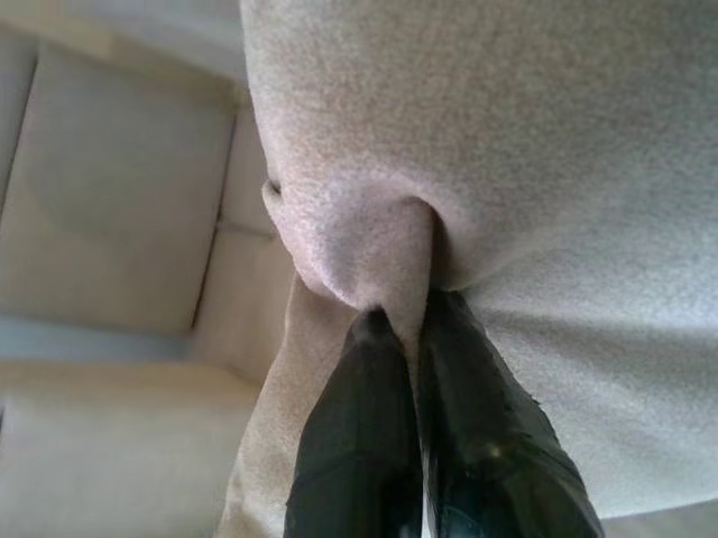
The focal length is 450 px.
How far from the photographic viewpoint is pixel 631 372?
100 mm

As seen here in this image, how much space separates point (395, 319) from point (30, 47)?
3.517 ft

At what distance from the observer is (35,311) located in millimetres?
872

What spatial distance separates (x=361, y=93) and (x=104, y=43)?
1055 millimetres

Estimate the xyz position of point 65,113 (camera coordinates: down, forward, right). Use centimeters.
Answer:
(-30.9, 86.3, -56.1)

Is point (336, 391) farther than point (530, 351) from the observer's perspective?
No

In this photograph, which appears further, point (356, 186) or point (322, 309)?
point (322, 309)

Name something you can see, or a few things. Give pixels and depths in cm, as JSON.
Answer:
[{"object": "pillow", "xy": [505, 202], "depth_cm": 6.5}]

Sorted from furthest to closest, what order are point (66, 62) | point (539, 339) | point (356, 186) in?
point (66, 62) → point (539, 339) → point (356, 186)

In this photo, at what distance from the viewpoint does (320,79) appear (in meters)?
0.061

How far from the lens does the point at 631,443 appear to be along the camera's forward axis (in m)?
0.113

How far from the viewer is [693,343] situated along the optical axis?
0.092m

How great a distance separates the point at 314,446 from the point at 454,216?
39 mm

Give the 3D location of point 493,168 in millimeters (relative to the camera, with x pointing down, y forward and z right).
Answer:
(-14, 61, 18)

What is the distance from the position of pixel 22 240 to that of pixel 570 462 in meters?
1.030

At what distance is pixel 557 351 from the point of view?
0.100 m

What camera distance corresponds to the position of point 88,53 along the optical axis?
0.875 metres

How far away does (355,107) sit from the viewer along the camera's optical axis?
0.197 feet
